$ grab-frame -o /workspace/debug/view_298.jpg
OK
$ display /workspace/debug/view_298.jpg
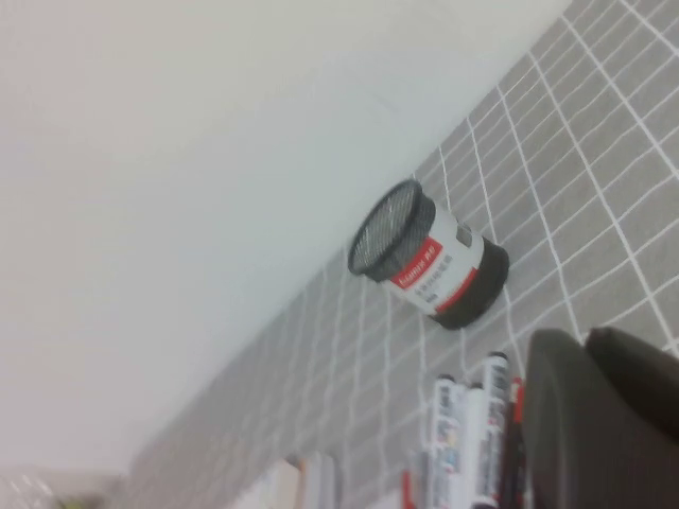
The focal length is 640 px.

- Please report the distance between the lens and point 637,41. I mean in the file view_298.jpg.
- 52.1 centimeters
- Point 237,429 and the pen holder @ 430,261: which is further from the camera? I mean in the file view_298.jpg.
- point 237,429
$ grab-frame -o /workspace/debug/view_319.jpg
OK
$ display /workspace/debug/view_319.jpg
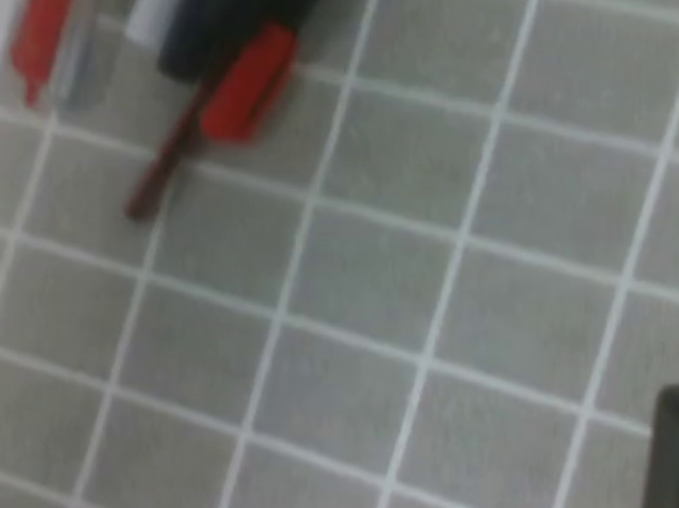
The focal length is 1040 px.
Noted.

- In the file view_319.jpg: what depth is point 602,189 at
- 29.9 centimeters
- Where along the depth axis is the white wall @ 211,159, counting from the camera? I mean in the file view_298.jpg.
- 83.7 centimeters
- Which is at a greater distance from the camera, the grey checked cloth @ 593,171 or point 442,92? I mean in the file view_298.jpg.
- point 442,92
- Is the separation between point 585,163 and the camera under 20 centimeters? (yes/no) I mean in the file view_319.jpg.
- no
